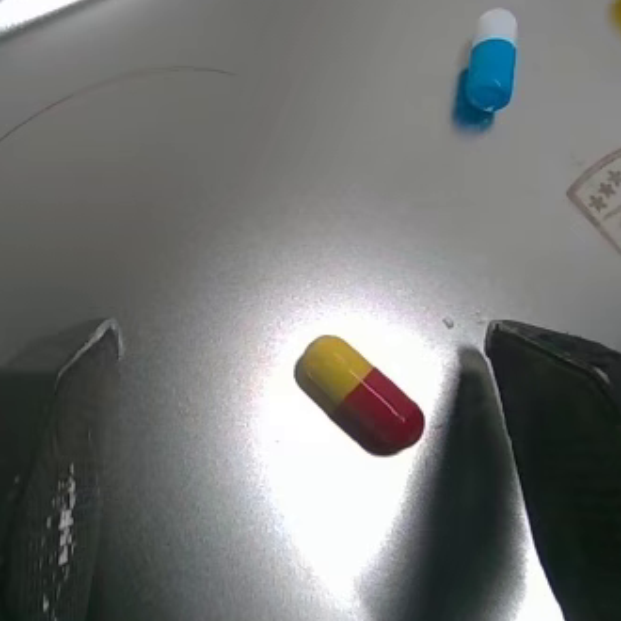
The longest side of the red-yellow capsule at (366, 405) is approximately 0.7 in.
